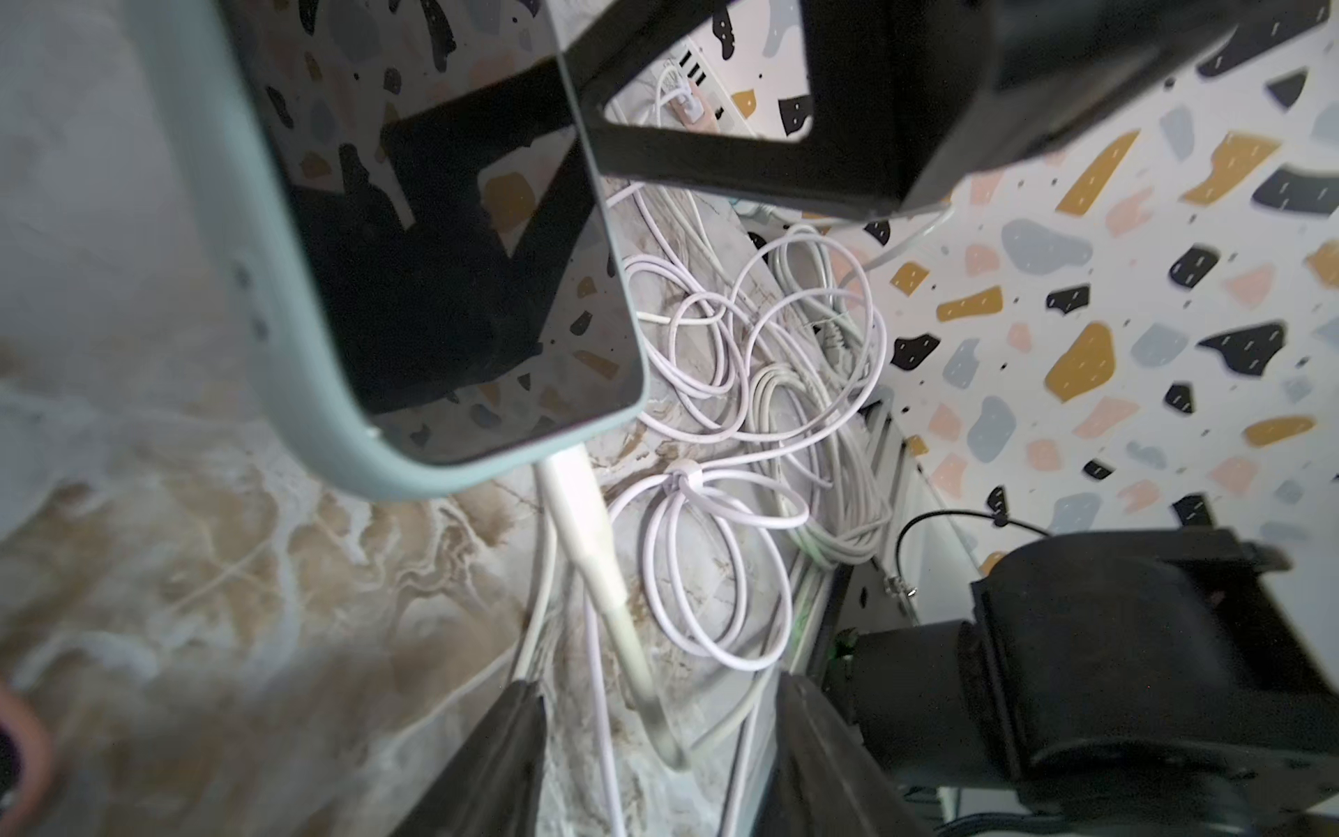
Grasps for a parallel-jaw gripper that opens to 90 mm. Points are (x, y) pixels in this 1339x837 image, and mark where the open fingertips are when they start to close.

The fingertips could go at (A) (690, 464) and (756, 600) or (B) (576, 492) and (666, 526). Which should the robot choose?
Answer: A

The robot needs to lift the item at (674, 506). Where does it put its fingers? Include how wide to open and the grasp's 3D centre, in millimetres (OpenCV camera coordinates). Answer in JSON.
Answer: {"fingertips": [[709, 478], [740, 577]], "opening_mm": 39, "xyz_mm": [26, 36, 196]}

